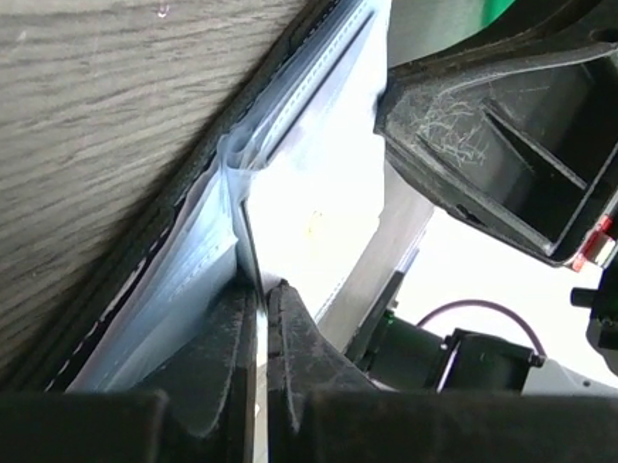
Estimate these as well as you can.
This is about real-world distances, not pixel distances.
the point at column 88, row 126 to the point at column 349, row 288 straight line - 30 centimetres
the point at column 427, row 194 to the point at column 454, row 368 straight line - 38 centimetres
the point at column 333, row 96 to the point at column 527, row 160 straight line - 8 centimetres
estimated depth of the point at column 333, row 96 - 14 centimetres
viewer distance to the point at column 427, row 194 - 19 centimetres
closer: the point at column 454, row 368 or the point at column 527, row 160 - the point at column 527, row 160
